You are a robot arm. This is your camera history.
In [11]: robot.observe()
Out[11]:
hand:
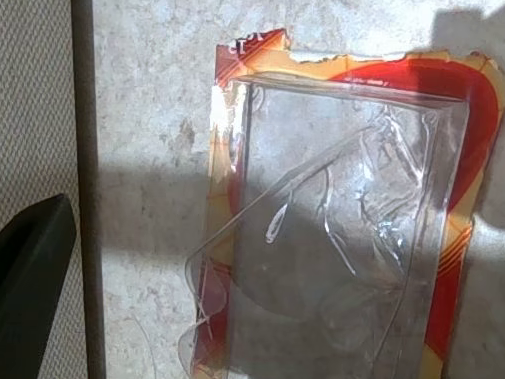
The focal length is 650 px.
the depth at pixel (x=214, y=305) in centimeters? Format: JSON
{"answer_cm": 16.5}

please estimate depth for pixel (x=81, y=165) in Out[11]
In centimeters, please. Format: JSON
{"answer_cm": 18.3}

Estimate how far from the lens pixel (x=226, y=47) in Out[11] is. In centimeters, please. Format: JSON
{"answer_cm": 15.5}

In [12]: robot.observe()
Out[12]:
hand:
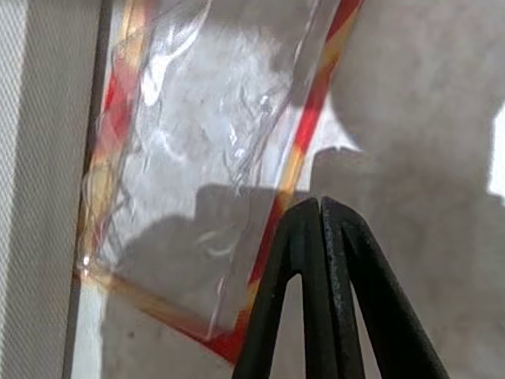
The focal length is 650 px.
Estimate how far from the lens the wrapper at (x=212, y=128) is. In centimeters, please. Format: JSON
{"answer_cm": 19.7}

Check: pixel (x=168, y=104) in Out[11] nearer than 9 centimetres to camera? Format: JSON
{"answer": false}

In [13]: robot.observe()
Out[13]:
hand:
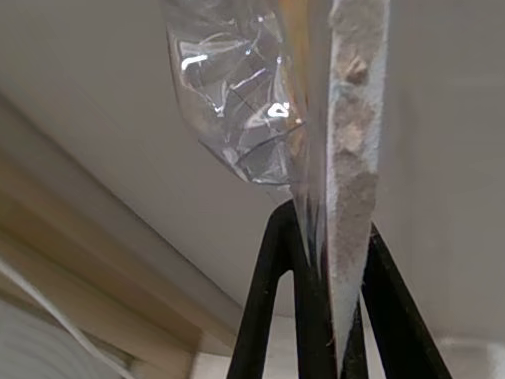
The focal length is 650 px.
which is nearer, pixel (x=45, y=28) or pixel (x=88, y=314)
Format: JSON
{"answer": "pixel (x=45, y=28)"}

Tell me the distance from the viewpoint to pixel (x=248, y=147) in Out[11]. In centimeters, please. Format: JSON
{"answer_cm": 15.5}

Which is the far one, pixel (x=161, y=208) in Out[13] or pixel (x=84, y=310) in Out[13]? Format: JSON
{"answer": "pixel (x=84, y=310) in Out[13]"}

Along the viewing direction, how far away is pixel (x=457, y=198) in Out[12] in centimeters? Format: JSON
{"answer_cm": 17.6}

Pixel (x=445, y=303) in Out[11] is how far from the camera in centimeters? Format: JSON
{"answer_cm": 13.8}

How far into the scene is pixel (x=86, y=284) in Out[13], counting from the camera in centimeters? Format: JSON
{"answer_cm": 57.5}

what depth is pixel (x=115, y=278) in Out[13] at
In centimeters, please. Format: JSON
{"answer_cm": 58.2}

